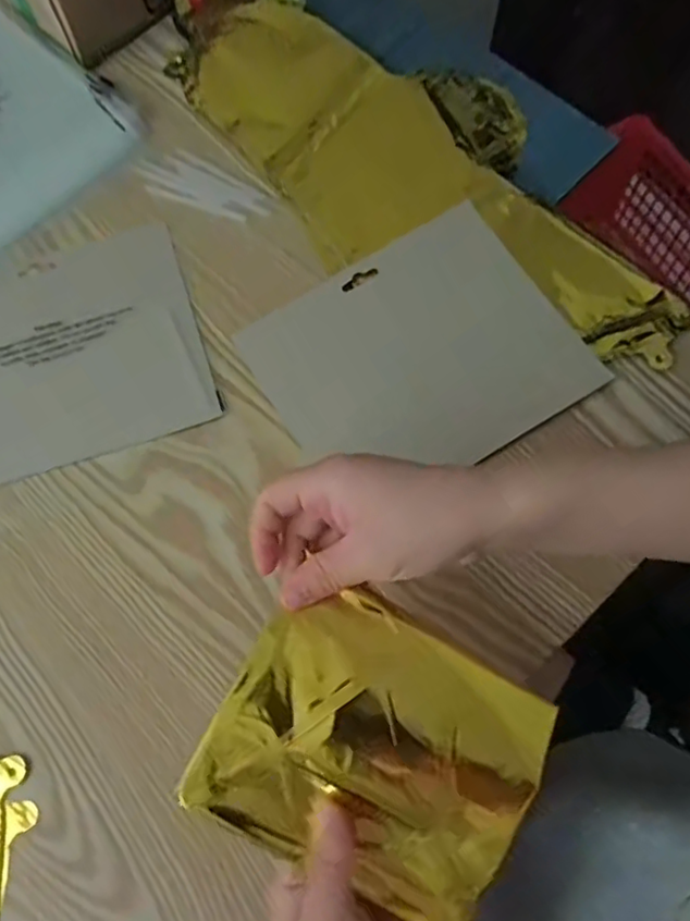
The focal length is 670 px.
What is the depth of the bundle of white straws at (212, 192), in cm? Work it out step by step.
Edge pixels: (136, 163), (272, 210)
True span ≈ 10.5 cm
Span in the image = √((272 − 136)² + (210 − 163)²) = 144 px
Depth = focal length × true span / span in the image = 670 × 10.5 / 144 = 48.9 cm
